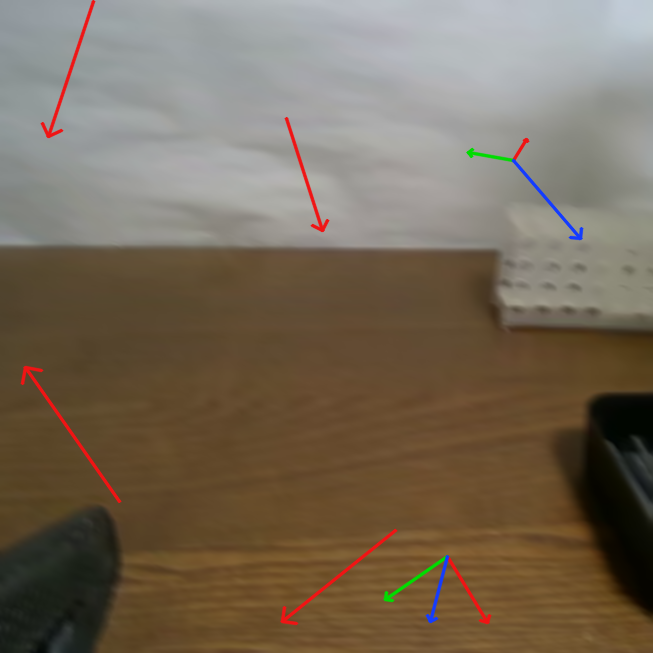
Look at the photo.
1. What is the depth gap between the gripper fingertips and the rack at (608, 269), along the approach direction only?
~38.9 cm.
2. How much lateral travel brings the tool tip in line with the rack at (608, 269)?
Right 16.1 cm.
